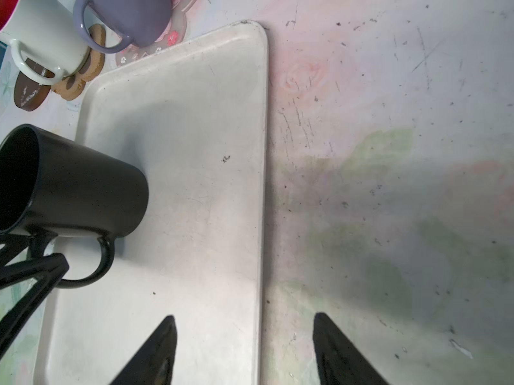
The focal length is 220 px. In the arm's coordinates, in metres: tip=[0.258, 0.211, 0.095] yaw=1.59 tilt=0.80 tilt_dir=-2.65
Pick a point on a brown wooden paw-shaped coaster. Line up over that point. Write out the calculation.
Brown wooden paw-shaped coaster: pixel (71, 87)
Going straight down, the gripper lands at: (285, 294)
Error right in the image ≈ -0.320 m
Error up in the image ≈ 0.268 m
Image right, in the arm's axes = (cos(yaw), sin(yaw)) = (cos(1.59), sin(1.59)) = (-0.019, 1.000)
Image up, in the arm's axes = (-sin(yaw), cos(yaw)) = (-1.000, -0.019)
Move = error right × image right + error up × image up = -0.320 × (-0.019, 1.000) + 0.268 × (-1.000, -0.019) = (-0.262, -0.325) m
New position = tip + move = (0.258, 0.211) + (-0.262, -0.325) = (-0.004, -0.114) m
Length of the move = √((-0.262)² + (-0.325)²) = 0.417 m
Lined up before the move (within 0.02 m)? 0.417 ≥ 0.02, so no
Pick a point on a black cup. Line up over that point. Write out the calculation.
Black cup: pixel (58, 189)
Going straight down, the gripper lands at: (285, 294)
Error right in the image ≈ -0.147 m
Error up in the image ≈ 0.074 m
Image right, in the arm's axes = (cos(yaw), sin(yaw)) = (cos(1.59), sin(1.59)) = (-0.019, 1.000)
Image up, in the arm's axes = (-sin(yaw), cos(yaw)) = (-1.000, -0.019)
Move = error right × image right + error up × image up = -0.147 × (-0.019, 1.000) + 0.074 × (-1.000, -0.019) = (-0.071, -0.148) m
New position = tip + move = (0.258, 0.211) + (-0.071, -0.148) = (0.187, 0.063) m
Length of the move = √((-0.071)² + (-0.148)²) = 0.164 m
Lined up before the move (within 0.02 m)? 0.164 ≥ 0.02, so no
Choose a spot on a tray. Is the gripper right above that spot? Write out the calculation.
Tray: pixel (173, 114)
Going straight down, the gripper lands at: (285, 294)
Error right in the image ≈ -0.116 m
Error up in the image ≈ 0.173 m
Image right, in the arm's axes = (cos(yaw), sin(yaw)) = (cos(1.59), sin(1.59)) = (-0.019, 1.000)
Image up, in the arm's axes = (-sin(yaw), cos(yaw)) = (-1.000, -0.019)
Move = error right × image right + error up × image up = -0.116 × (-0.019, 1.000) + 0.173 × (-1.000, -0.019) = (-0.171, -0.119) m
New position = tip + move = (0.258, 0.211) + (-0.171, -0.119) = (0.087, 0.092) m
Length of the move = √((-0.171)² + (-0.119)²) = 0.208 m
Lined up (within 0.02 m)? 0.208 ≥ 0.02, so no
